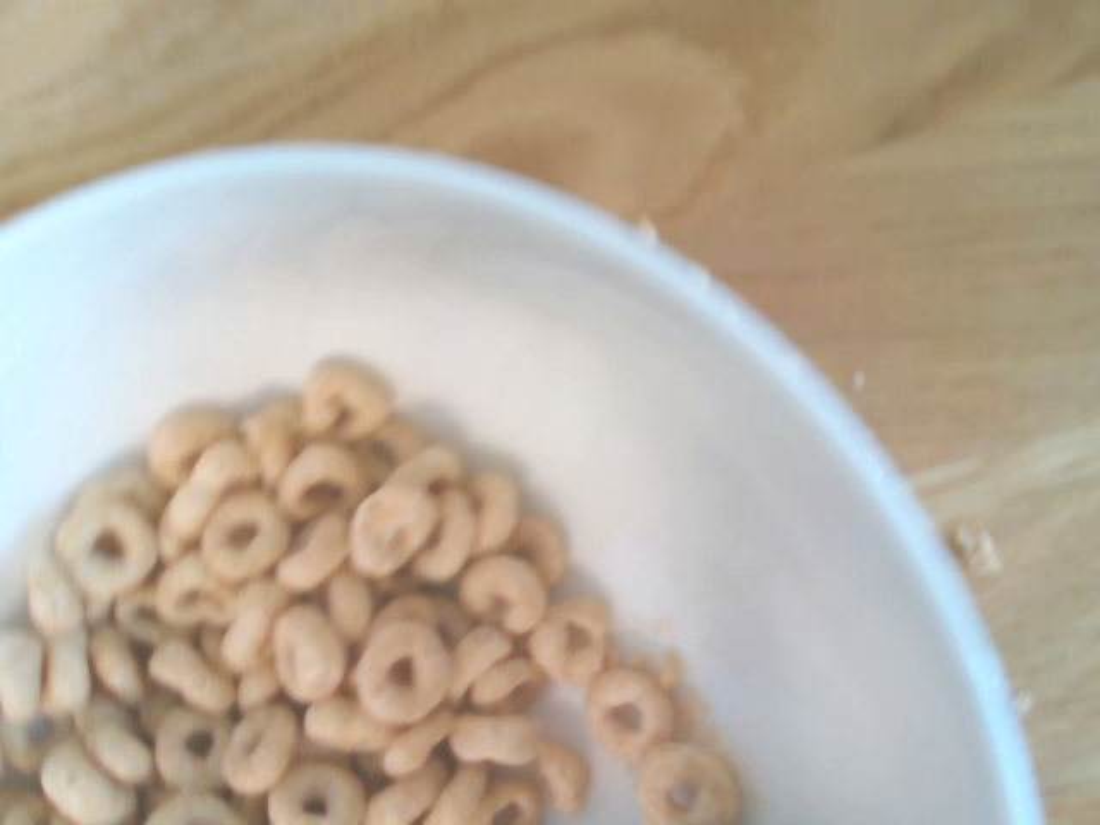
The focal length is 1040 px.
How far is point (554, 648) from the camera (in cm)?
16.5
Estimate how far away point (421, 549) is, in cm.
16.7
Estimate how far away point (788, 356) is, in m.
0.158
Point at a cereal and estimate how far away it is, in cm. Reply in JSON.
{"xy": [344, 604], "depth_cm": 16.7}
